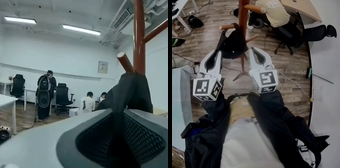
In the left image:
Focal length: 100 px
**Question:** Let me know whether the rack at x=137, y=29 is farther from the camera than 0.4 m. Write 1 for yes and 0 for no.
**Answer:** 0

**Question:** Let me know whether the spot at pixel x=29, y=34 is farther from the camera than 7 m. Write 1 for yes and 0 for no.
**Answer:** 0

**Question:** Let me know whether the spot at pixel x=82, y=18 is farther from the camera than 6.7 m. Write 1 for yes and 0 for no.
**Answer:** 0

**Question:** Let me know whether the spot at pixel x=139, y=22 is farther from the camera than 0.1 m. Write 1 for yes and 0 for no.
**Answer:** 1

